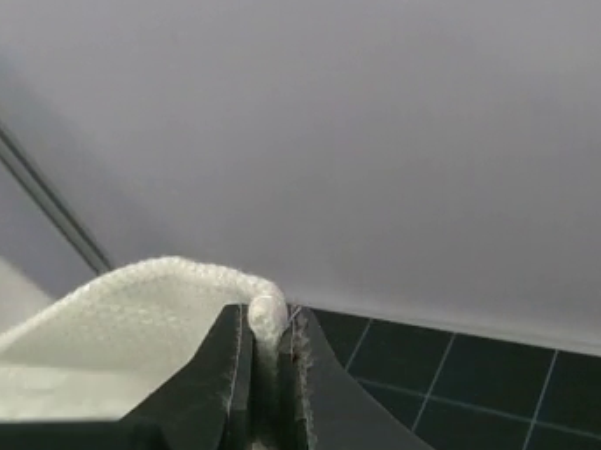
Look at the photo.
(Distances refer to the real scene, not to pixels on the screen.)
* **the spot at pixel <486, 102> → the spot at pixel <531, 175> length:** 80mm
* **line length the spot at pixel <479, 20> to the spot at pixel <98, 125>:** 489mm
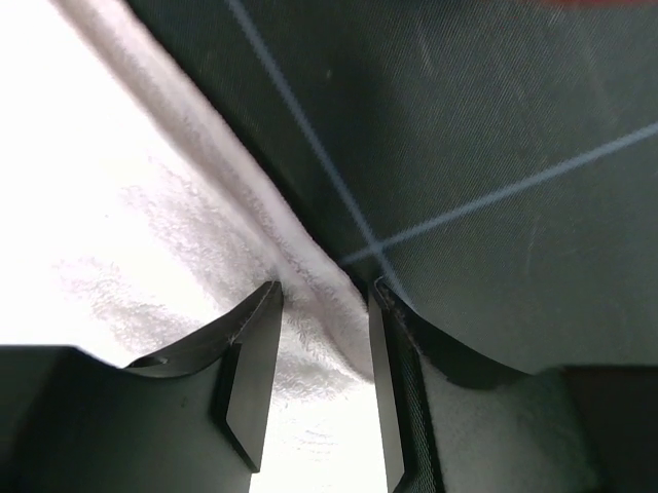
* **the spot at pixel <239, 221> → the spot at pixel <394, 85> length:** 65mm
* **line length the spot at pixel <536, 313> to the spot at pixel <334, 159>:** 92mm
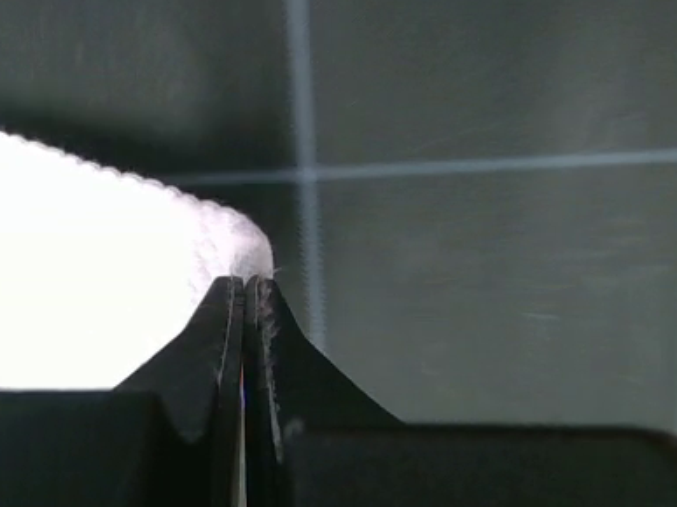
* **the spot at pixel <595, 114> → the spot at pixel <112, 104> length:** 127mm
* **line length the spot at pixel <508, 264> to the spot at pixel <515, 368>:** 31mm
